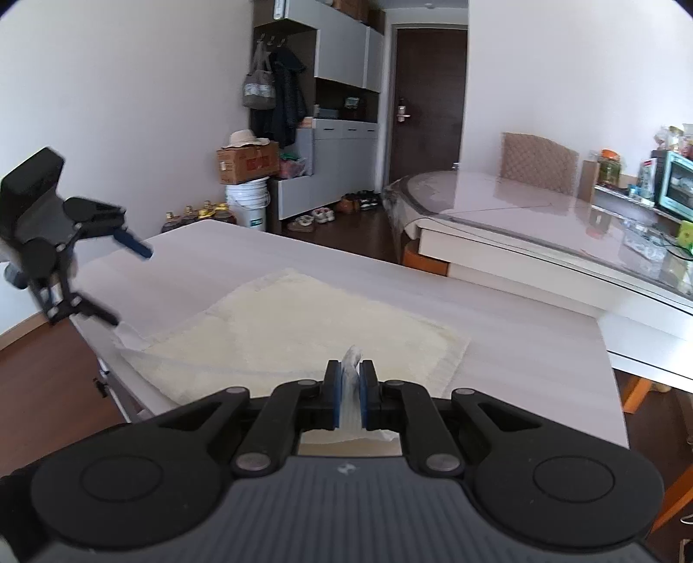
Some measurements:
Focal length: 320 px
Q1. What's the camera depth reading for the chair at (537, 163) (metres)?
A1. 1.34

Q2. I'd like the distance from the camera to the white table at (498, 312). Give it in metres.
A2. 0.39

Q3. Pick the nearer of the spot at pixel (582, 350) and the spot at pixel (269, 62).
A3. spot at pixel (582, 350)

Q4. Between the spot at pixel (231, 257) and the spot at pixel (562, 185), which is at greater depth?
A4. spot at pixel (562, 185)

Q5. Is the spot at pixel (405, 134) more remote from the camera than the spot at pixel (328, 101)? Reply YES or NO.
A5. YES

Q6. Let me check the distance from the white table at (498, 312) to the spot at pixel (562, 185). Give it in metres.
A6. 1.42

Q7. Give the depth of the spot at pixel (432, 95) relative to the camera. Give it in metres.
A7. 2.97

